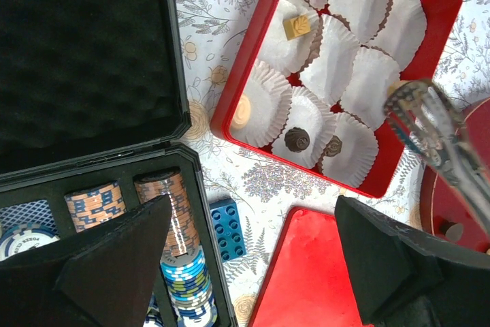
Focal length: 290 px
right or left: the red box at pixel (371, 187) position relative to gripper in the photo?
=> right
Is the dark brown chocolate at pixel (297, 139) misaligned with the gripper by more than 2 inches, going by the line the gripper points along?
=> yes
Assess: does a 10 inches forward motion of the gripper take the fingertips past the red box at pixel (371, 187)?
=> yes
